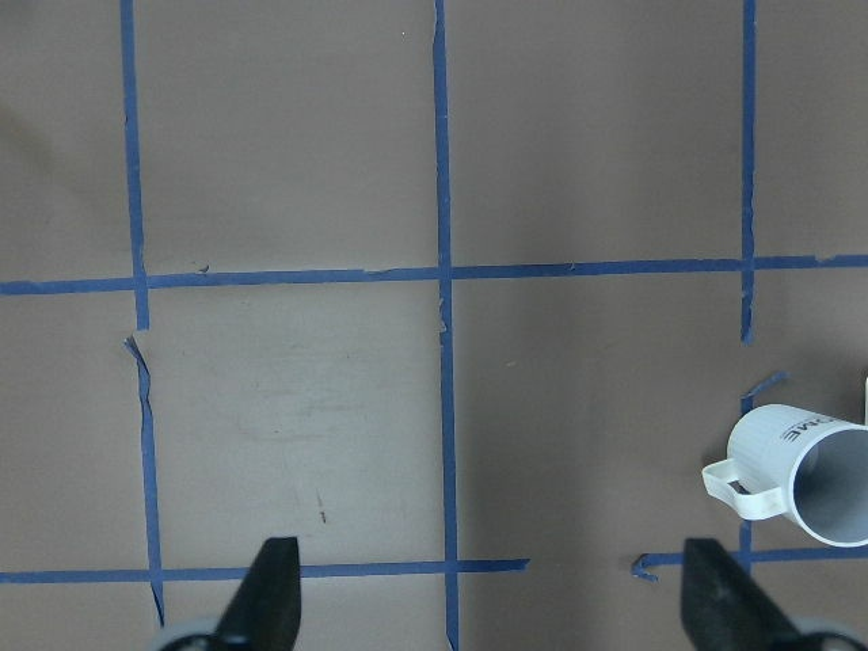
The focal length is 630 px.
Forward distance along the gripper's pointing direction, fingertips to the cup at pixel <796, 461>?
Estimated 25.0 cm.
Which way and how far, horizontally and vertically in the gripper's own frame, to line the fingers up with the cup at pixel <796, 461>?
Go 22.2 cm right and 5.9 cm down.
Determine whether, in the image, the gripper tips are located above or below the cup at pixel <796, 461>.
The gripper tips appear below the cup at pixel <796, 461> in the image.
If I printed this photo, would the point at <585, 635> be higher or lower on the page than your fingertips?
In the photo, the point at <585, 635> appears lower than the fingertips.
